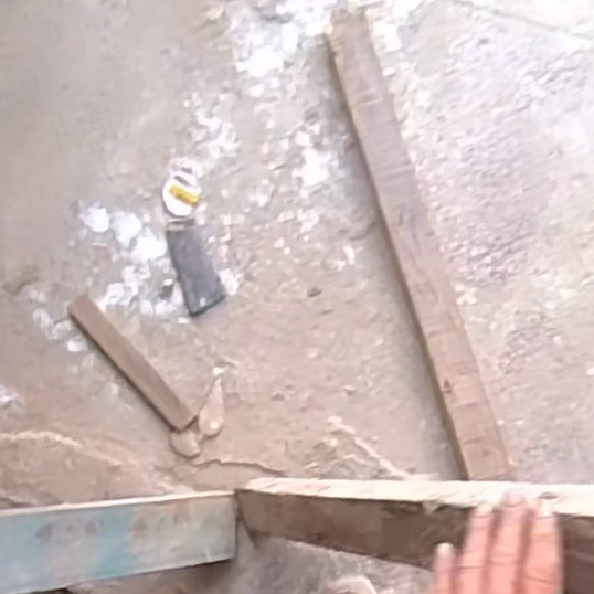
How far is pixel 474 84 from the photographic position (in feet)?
4.201

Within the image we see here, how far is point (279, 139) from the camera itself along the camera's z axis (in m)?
1.280

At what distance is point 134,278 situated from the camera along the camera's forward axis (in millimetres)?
1258

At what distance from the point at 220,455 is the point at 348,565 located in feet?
0.841

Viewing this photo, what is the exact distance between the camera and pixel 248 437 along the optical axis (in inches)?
47.92

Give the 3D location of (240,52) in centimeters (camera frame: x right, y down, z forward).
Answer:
(-9.2, -38.3, 130.2)

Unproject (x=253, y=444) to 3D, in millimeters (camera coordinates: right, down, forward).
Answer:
(-67, 227, 1215)

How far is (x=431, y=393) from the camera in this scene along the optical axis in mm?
1221

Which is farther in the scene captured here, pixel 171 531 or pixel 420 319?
pixel 420 319

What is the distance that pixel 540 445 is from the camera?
120.8 cm

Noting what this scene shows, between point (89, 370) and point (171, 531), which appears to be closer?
point (171, 531)

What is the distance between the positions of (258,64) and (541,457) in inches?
29.27

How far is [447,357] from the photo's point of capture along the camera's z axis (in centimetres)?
119.1

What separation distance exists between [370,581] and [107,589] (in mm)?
412

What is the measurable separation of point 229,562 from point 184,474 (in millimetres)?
151

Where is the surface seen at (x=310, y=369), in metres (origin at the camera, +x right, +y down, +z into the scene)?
(0.021, 0.113, 1.236)

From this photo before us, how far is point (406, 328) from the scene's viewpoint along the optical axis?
1.234m

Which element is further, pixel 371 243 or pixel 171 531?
pixel 371 243

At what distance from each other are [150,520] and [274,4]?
818 mm

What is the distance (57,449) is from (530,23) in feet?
3.216

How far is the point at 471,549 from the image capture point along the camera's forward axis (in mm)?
563
